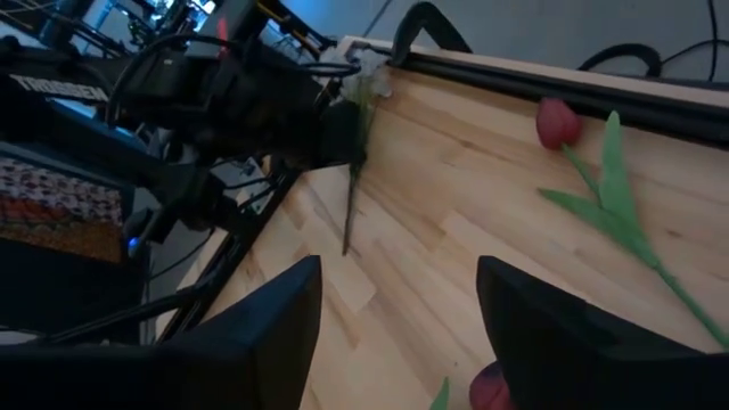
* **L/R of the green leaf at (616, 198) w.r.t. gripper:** Right.
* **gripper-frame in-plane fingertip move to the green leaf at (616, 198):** Right by 170 millimetres, then down by 33 millimetres.
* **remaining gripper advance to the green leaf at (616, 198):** 156 millimetres.
